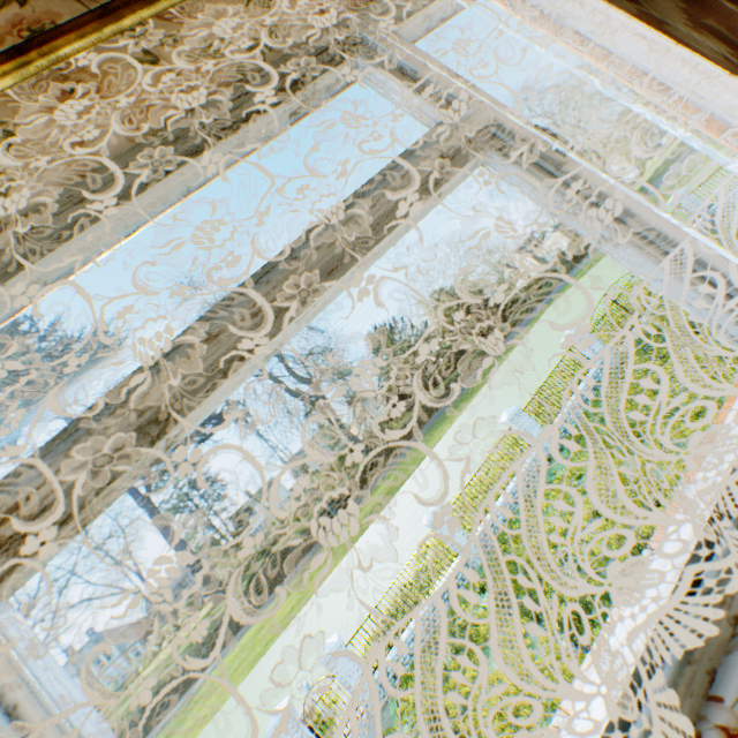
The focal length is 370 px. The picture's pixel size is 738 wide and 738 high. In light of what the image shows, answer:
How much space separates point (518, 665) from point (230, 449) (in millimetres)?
64977

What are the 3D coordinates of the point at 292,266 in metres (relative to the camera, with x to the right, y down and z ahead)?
(-0.18, -0.24, 0.88)

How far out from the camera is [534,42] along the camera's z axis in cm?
4762

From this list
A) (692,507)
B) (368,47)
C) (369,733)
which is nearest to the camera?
(692,507)

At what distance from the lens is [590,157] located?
5234cm

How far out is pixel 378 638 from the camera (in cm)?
1479

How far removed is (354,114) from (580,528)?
6271 cm

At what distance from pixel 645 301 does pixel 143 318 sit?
65447 mm

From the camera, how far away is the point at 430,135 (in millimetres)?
1097

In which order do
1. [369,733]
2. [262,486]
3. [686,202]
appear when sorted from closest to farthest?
[369,733] < [686,202] < [262,486]

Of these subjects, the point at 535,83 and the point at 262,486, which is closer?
the point at 535,83

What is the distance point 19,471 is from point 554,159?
1493 mm

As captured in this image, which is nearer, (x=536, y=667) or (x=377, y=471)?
(x=536, y=667)

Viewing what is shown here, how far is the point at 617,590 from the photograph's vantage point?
7.36m

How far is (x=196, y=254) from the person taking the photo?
6044 centimetres

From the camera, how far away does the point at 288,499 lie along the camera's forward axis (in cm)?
6731

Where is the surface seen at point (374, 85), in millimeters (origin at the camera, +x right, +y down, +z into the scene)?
(17, -951, 1240)

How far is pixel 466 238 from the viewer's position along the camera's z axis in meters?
62.1

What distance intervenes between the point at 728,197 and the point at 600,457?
1784cm

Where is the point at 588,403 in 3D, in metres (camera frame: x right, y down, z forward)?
(9.48, 1.47, 15.93)

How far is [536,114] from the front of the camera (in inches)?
2051

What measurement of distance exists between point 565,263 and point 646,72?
6663 cm

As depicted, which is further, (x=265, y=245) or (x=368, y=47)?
(x=265, y=245)
